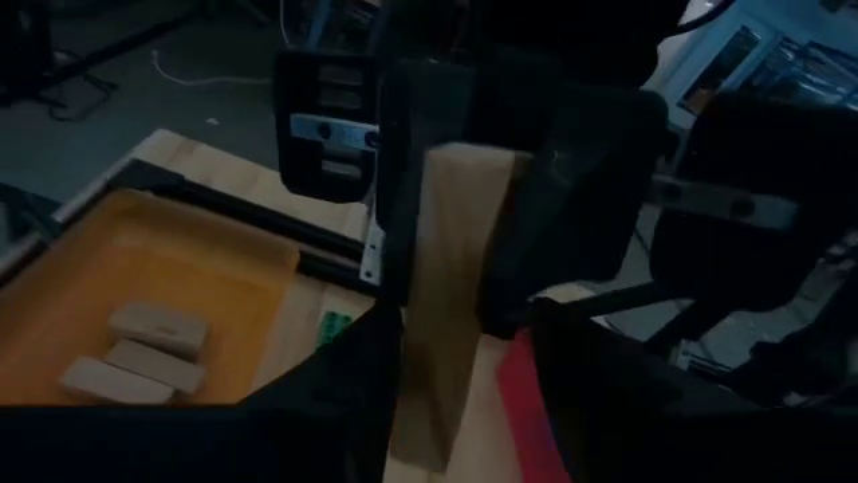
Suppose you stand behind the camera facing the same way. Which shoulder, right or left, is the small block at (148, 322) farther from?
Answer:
Right
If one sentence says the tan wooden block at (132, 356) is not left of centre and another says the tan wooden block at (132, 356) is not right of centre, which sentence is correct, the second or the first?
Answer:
The second
